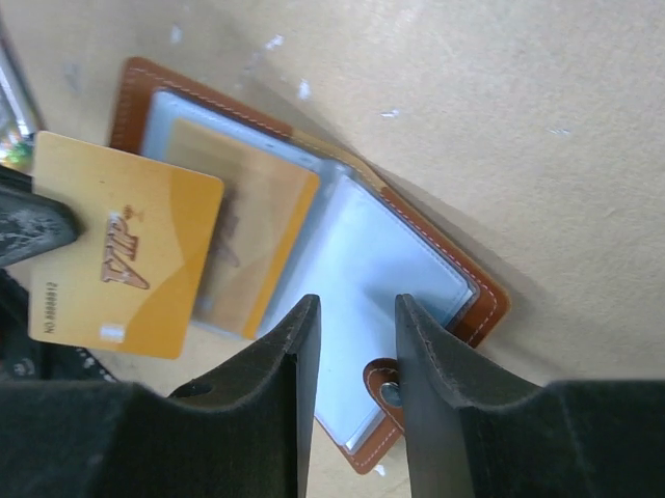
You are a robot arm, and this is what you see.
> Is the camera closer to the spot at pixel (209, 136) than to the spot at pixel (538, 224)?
No
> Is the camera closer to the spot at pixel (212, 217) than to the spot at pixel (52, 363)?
Yes
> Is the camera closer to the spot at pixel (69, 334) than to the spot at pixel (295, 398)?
No
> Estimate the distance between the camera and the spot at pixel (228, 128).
Around 15 centimetres
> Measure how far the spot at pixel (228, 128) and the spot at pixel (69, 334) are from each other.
Around 10 centimetres
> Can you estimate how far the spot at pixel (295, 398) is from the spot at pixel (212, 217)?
Around 9 centimetres
